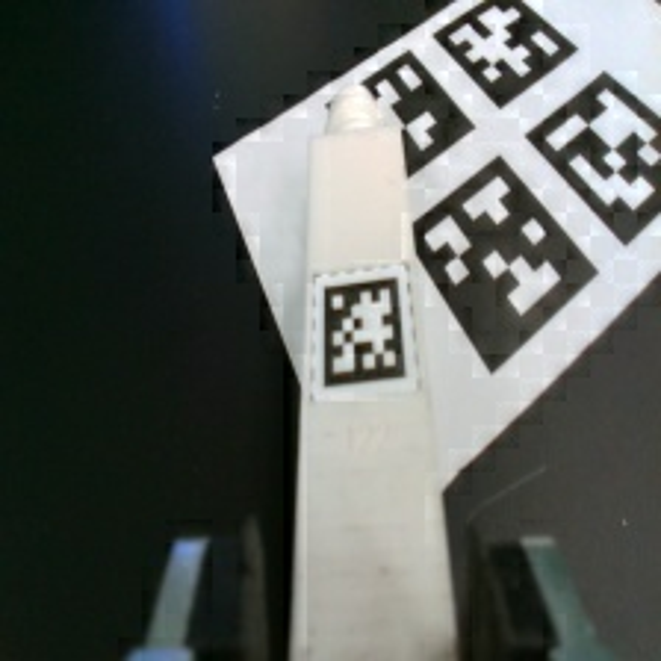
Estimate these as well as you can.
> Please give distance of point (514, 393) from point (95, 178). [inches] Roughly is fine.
7
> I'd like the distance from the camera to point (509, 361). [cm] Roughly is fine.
15
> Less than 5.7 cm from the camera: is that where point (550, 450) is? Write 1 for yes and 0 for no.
0
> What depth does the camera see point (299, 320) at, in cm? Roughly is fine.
16
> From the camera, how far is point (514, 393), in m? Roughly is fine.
0.14
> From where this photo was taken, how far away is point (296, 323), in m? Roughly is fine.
0.16
